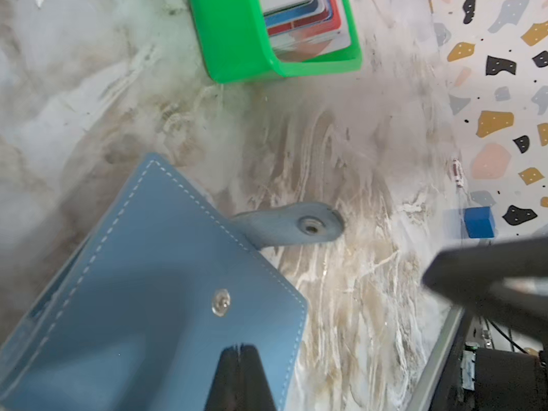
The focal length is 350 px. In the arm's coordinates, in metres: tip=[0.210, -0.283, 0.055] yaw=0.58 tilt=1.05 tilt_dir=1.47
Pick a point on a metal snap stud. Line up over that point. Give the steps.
Metal snap stud: at (221, 299)
Where the gripper would land: (210, 358)
Offset right in the image ≈ 0.004 m
Offset up in the image ≈ 0.015 m
Image right, in the arm's axes = (cos(yaw), sin(yaw)) = (cos(0.58), sin(0.58)) = (0.836, 0.548)
Image up, in the arm's axes = (-sin(yaw), cos(yaw)) = (-0.548, 0.836)
Move = offset right × image right + offset up × image up = 0.004 × (0.836, 0.548) + 0.015 × (-0.548, 0.836) = (-0.005, 0.015) m
Target = tip + move = (0.210, -0.283) + (-0.005, 0.015) = (0.205, -0.268) m
Distance to move = √((-0.005)² + 0.015²) = 0.016 m
Lined up before moving (within 0.02 m)? 0.016 < 0.02, so yes
